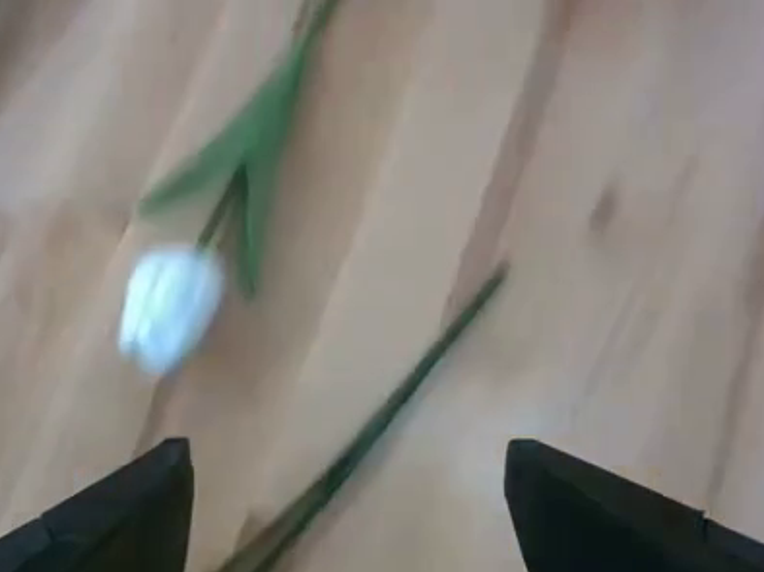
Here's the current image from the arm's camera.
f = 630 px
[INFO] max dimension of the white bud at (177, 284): 47 millimeters.
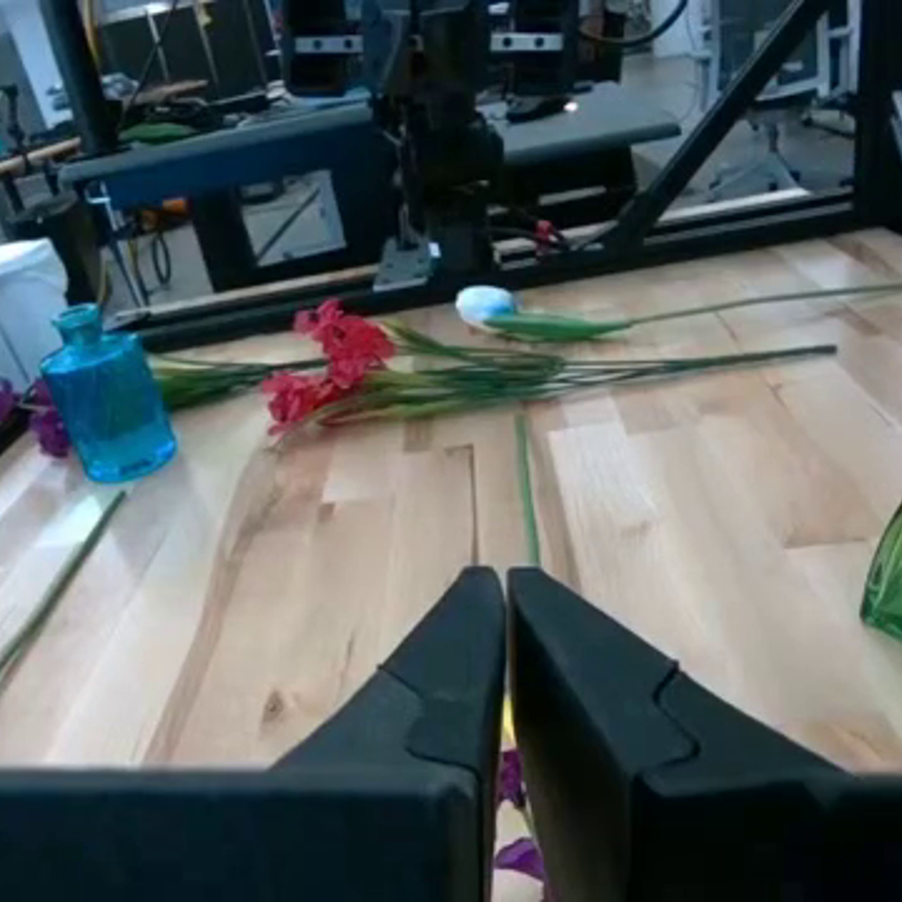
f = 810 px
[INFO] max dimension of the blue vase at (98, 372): 113 millimeters.
